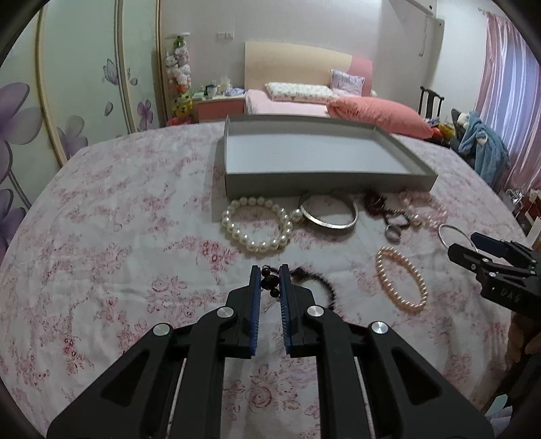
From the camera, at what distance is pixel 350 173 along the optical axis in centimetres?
22.4

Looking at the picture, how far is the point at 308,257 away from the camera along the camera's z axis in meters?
0.181

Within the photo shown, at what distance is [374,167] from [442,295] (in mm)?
229

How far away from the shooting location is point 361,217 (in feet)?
0.727

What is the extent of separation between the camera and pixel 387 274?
17.0 cm

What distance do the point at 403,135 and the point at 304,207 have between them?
1.387 metres

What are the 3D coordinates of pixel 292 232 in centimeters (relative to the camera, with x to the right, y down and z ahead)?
(2.2, 1.2, 20.2)

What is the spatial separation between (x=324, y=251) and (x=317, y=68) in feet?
7.660

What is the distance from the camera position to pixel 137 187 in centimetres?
24.0

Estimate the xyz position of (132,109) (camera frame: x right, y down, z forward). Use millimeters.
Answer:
(-1022, -817, 1148)

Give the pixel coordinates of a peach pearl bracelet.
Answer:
[401, 283]

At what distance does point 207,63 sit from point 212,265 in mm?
2273

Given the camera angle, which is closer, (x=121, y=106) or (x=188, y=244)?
(x=188, y=244)

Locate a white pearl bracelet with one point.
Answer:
[256, 224]

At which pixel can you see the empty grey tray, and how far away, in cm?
[328, 180], 22.8 cm

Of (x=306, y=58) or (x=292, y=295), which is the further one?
(x=306, y=58)

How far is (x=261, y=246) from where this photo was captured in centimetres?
17.9

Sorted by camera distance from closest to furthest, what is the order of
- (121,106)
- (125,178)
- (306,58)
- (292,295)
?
(292,295)
(125,178)
(121,106)
(306,58)

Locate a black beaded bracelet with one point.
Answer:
(314, 278)

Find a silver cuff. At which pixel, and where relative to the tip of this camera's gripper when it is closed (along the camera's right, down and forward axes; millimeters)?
(329, 214), offset (66, -40, 92)

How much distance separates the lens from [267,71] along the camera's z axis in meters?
1.749

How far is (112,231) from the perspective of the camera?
18.4 cm
